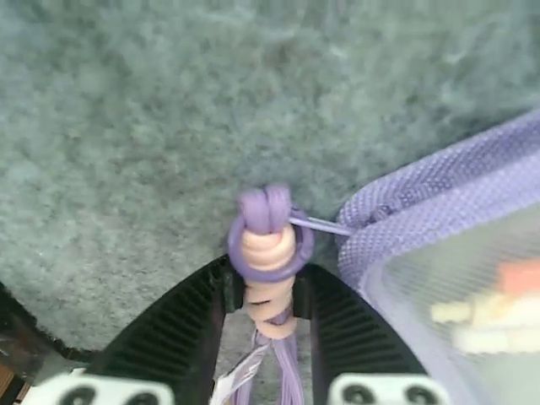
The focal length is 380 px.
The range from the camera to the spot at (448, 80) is 8 centimetres.
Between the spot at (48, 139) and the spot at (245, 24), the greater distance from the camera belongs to the spot at (48, 139).
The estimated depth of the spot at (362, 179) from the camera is 9 centimetres.
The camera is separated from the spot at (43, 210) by 11 centimetres.
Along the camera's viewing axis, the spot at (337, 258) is 12 centimetres out.
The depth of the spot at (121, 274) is 13 centimetres.
